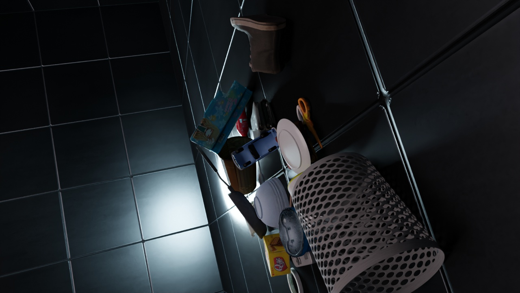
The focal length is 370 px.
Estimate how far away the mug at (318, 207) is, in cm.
75.7
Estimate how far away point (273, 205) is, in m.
1.06
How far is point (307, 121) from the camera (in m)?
0.79
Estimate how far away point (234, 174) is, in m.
1.20
